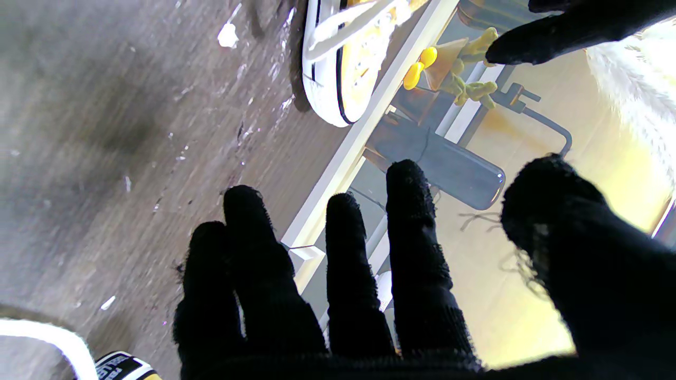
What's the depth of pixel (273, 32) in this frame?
About 0.167 meters.
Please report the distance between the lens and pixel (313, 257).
About 0.574 meters.
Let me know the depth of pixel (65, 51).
About 0.078 meters.
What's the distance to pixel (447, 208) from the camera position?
About 0.555 meters.
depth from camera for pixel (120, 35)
About 0.089 meters.
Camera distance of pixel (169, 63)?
About 0.112 meters.
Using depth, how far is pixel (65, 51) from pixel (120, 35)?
About 0.017 meters.
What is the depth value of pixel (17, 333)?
About 0.116 meters.
